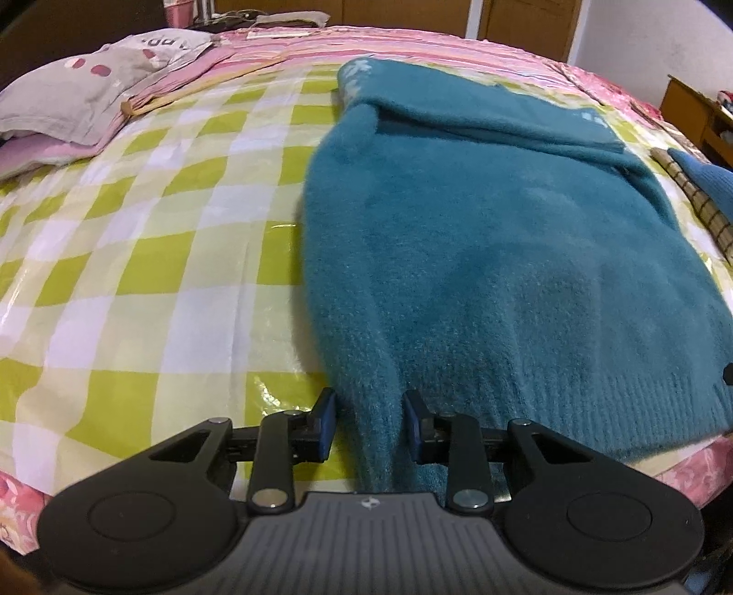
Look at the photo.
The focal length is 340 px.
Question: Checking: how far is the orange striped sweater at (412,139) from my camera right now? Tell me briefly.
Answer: The camera can't see the orange striped sweater from here.

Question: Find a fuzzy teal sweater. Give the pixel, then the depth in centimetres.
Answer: (495,257), 18.3 cm

